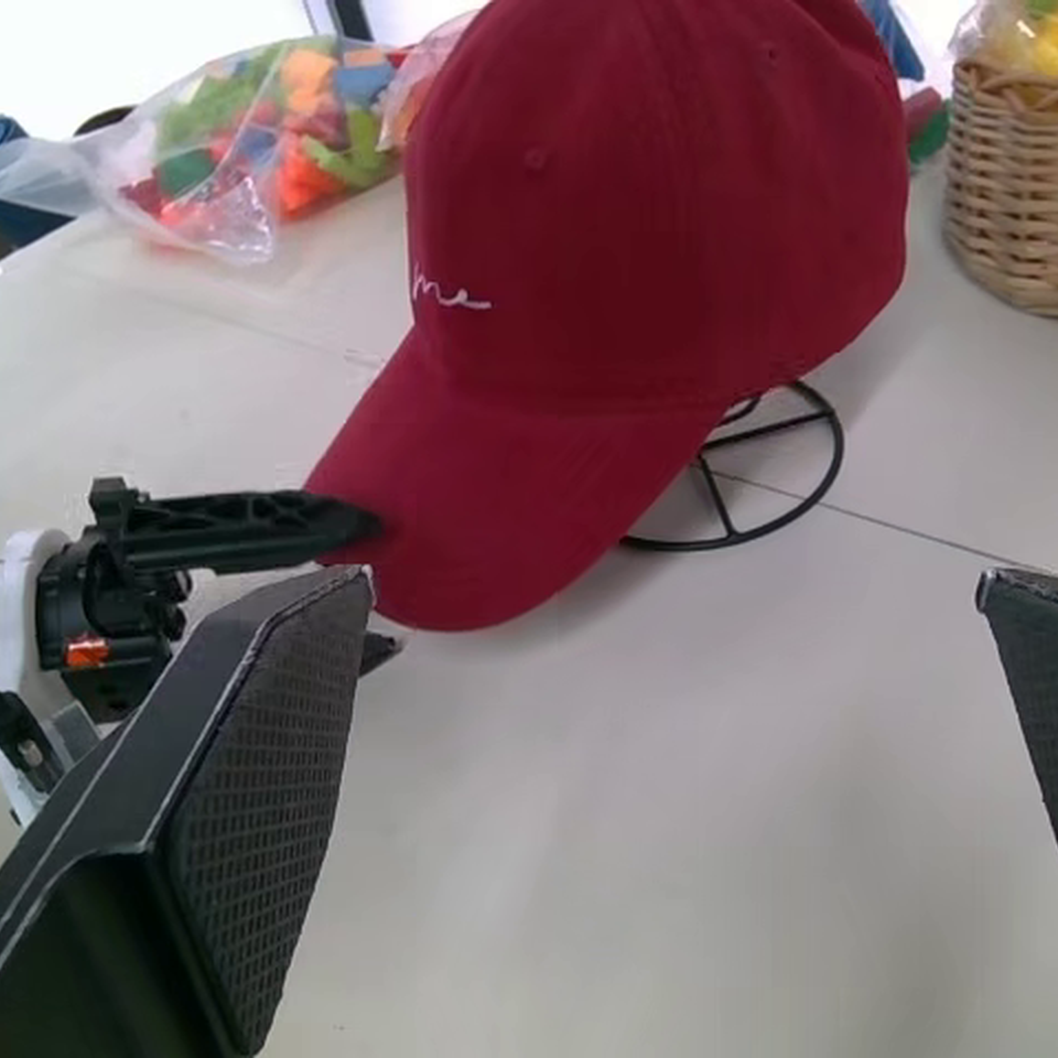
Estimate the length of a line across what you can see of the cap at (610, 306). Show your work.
Real span ≈ 13.6 cm
Endpoints: (411, 247), (811, 366)
Apparent span = √((811 - 411)² + (366 - 247)²) = 417 px
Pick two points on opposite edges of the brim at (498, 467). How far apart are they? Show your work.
Real span ≈ 10.5 cm
Endpoints: (377, 377), (608, 550)
Apparent span = √((608 - 377)² + (550 - 377)²) = 289 px
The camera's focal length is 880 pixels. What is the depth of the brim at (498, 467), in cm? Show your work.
Depth = focal length · real span / apparent span = 880 · 10.5 / 289 = 32.0 cm
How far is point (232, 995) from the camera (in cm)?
6.5
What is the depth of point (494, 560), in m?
0.301
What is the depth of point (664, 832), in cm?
26.8
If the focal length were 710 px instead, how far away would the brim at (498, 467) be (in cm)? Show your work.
Depth = focal length · real span / apparent span = 710 · 10.5 / 289 = 25.8 cm
